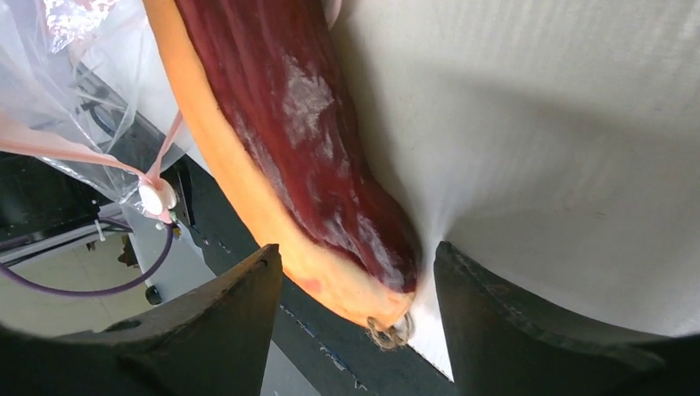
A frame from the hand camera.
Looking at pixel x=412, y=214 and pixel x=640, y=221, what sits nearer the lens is pixel x=640, y=221.
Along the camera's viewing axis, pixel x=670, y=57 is 7.6 centimetres out.
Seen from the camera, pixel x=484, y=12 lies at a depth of 10.3 centimetres.
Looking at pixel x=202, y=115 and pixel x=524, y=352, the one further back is pixel x=202, y=115.
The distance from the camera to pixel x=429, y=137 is 13.1 centimetres.
